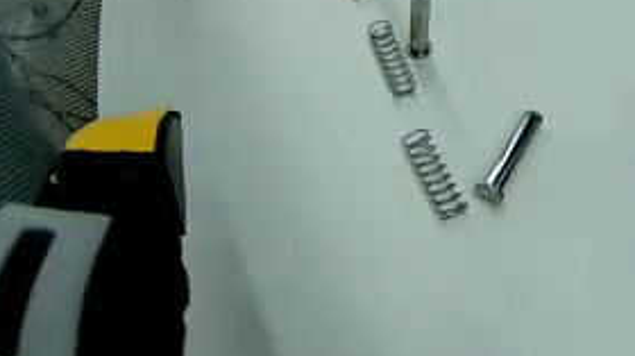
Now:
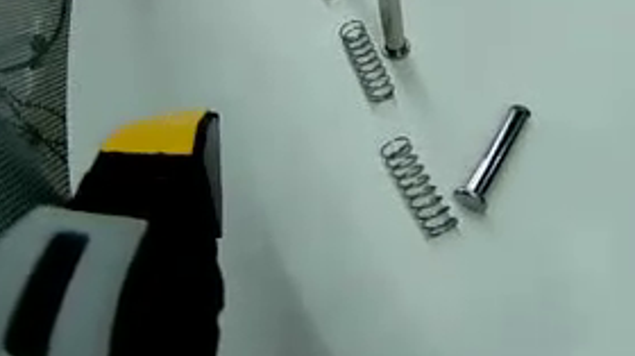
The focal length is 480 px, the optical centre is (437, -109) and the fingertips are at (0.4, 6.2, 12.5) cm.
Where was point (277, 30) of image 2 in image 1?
[305, 23]
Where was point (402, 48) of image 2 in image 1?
[425, 49]
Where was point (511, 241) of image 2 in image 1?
[524, 231]
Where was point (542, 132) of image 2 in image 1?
[554, 136]
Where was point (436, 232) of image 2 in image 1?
[448, 215]
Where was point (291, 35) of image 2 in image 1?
[319, 29]
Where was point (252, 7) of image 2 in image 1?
[283, 0]
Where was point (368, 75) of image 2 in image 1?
[393, 71]
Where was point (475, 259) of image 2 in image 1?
[488, 245]
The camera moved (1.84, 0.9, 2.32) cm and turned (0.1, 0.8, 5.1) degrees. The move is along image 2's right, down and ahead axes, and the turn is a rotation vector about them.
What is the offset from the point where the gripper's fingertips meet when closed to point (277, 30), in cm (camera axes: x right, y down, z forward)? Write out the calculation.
Match in image 1: (305, 23)
Lens distortion: too large to triangulate
Estimated depth ~ 27.7 cm
Right of the camera ~ -9.9 cm
Down from the camera ~ 8.7 cm
From the fingertips = (right, down, depth) - fingertips = (-9.9, 8.7, 27.7) - (0.4, 6.2, 12.5) = (-10.3, 2.5, 15.2) cm
Between the fingers? no
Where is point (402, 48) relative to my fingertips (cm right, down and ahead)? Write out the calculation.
Match in image 1: (425, 49)
Lens distortion: too large to triangulate
Estimated depth ~ 26.1 cm
Right of the camera ~ -2.0 cm
Down from the camera ~ 8.9 cm
From the fingertips = (right, down, depth) - fingertips = (-2.0, 8.9, 26.1) - (0.4, 6.2, 12.5) = (-2.4, 2.7, 13.6) cm
Between the fingers? no
